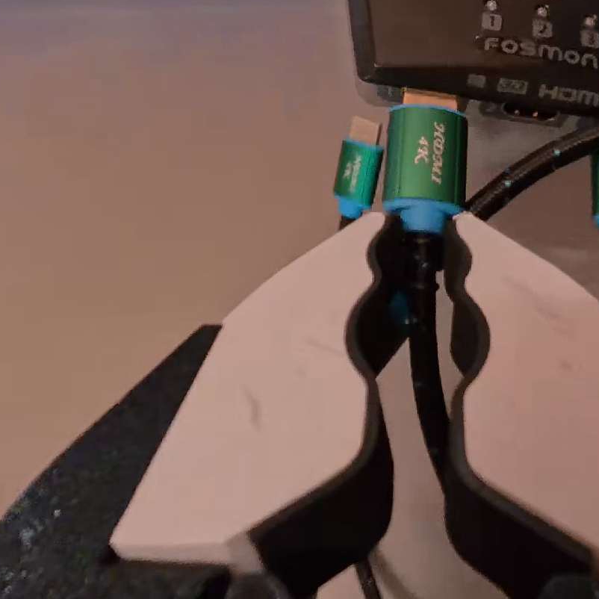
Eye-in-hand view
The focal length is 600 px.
[INFO] the point at column 311, row 446 range from camera: 0.076 m
[INFO] the point at column 458, row 584 range from camera: 0.257 m
[INFO] the point at column 361, row 446 range from camera: 0.074 m
[INFO] the point at column 154, row 444 range from camera: 0.080 m
